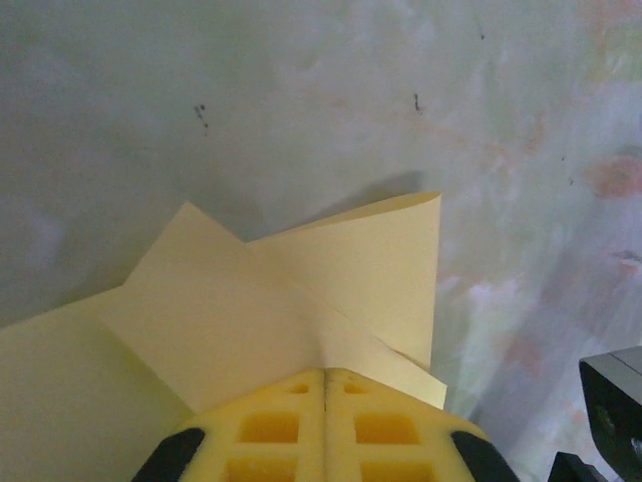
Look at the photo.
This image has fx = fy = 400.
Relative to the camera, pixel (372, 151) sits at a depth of 3.5 in.
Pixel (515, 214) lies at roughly 5.4 in from the camera.
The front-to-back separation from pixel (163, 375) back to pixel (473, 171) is 1.9 in.
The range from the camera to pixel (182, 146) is 2.4 in.
